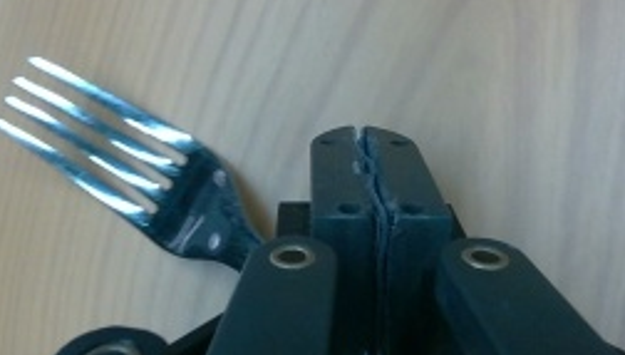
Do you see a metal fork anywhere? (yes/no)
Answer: Yes.
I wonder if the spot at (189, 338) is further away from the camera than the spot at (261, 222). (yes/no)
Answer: No.
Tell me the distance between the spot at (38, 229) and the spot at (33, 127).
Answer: Approximately 26 mm.
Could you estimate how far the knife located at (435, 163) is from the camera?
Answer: No knife in view.
